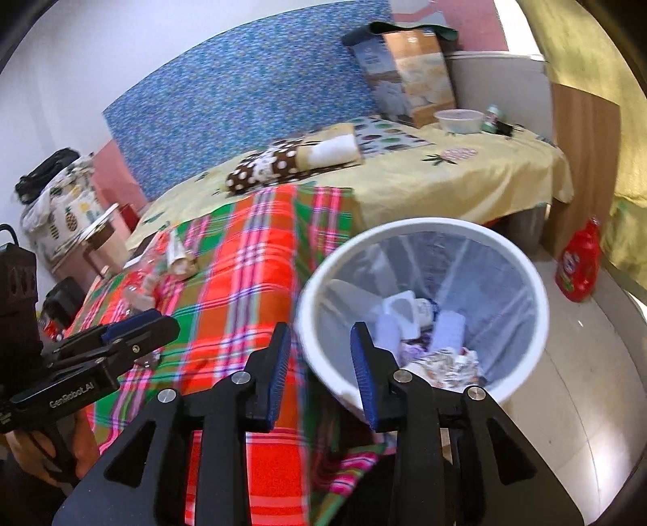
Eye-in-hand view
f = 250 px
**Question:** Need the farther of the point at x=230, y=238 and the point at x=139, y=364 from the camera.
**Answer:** point at x=230, y=238

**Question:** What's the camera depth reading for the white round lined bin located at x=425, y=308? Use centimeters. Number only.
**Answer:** 30.4

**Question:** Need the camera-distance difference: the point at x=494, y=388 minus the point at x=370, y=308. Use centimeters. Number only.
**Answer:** -21.0

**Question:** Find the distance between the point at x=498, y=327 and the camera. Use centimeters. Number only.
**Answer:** 22.2

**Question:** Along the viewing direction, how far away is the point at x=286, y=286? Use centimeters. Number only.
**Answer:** 29.0

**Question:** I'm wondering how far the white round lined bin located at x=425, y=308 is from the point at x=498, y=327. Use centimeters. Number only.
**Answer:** 10.5

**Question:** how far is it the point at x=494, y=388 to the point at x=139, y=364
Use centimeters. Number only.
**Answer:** 36.3

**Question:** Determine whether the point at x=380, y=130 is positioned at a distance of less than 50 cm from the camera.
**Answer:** No.

